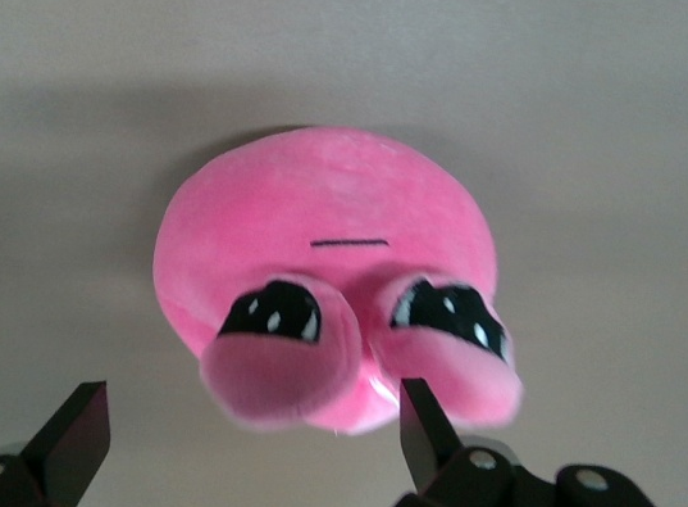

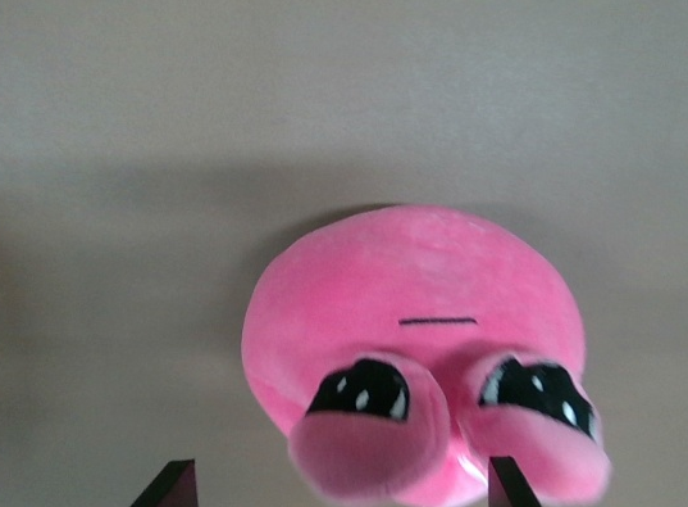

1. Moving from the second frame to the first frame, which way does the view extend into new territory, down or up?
down
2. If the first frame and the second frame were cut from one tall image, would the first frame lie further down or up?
down
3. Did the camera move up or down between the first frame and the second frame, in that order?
up
